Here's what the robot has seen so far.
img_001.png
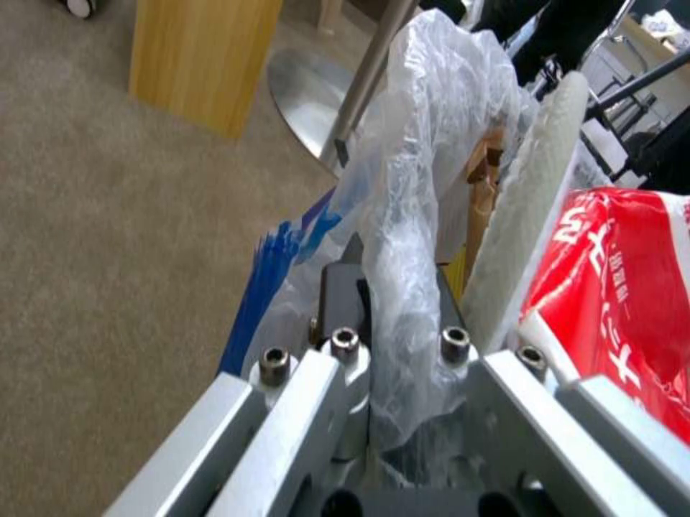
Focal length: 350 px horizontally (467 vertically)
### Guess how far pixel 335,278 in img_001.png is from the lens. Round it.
11cm

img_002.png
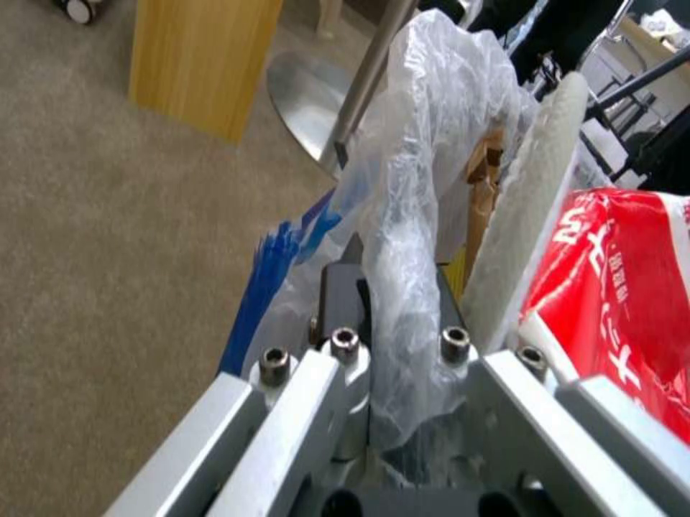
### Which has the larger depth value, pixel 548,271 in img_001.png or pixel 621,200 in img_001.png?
pixel 621,200 in img_001.png

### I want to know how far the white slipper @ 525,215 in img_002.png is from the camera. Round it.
10cm

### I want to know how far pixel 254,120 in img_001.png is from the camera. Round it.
93cm

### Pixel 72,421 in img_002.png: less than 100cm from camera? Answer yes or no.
yes

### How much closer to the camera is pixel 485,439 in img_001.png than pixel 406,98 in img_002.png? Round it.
4cm

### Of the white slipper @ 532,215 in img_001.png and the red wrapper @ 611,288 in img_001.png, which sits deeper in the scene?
the red wrapper

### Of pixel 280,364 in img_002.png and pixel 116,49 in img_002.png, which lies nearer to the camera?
pixel 280,364 in img_002.png

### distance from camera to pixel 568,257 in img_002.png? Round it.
14cm

